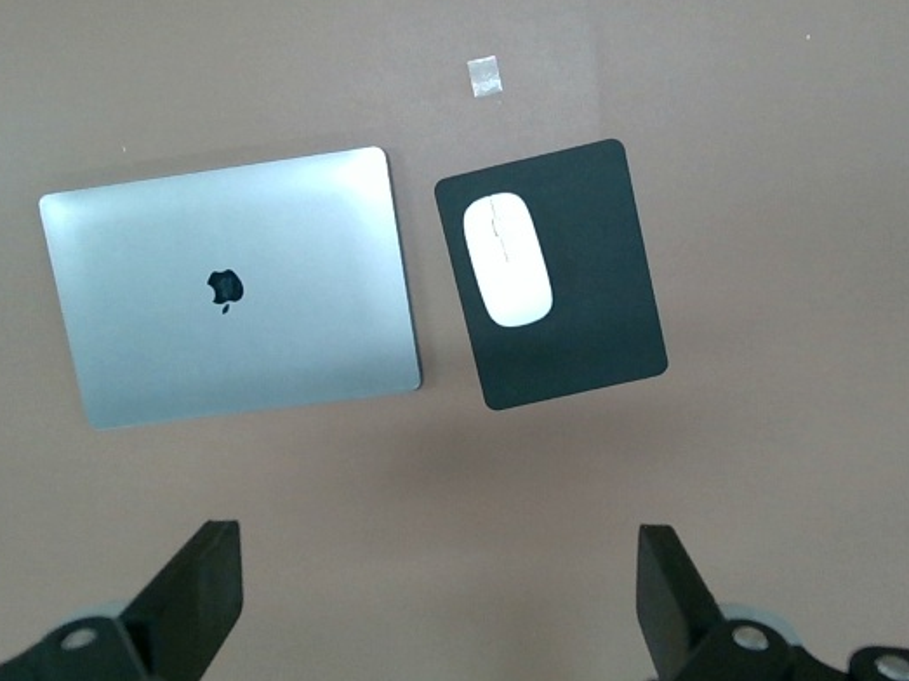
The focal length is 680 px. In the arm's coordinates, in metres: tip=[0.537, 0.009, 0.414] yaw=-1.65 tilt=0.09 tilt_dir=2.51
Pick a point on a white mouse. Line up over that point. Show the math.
White mouse: pixel (503, 244)
Where the gripper would land: (493, 279)
Error right in the image ≈ 0.009 m
Error up in the image ≈ 0.030 m
Image right, in the arm's axes = (cos(yaw), sin(yaw)) = (cos(-1.65), sin(-1.65)) = (-0.079, -0.997)
Image up, in the arm's axes = (-sin(yaw), cos(yaw)) = (0.997, -0.079)
Move = error right × image right + error up × image up = 0.009 × (-0.079, -0.997) + 0.030 × (0.997, -0.079) = (0.029, -0.011) m
New position = tip + move = (0.537, 0.009) + (0.029, -0.011) = (0.566, -0.002) m
Length of the move = √(0.029² + (-0.011)²) = 0.031 m
Lined up already (within 0.02 m)? 0.031 ≥ 0.02, so no
